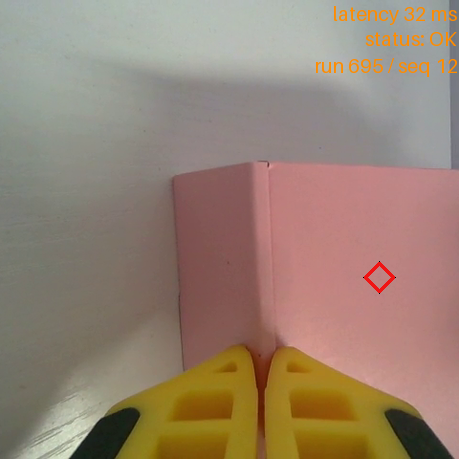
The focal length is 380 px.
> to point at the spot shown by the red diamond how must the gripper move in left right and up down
3.7 cm right / 0.3 cm up
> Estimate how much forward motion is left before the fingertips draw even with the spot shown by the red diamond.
3.6 cm
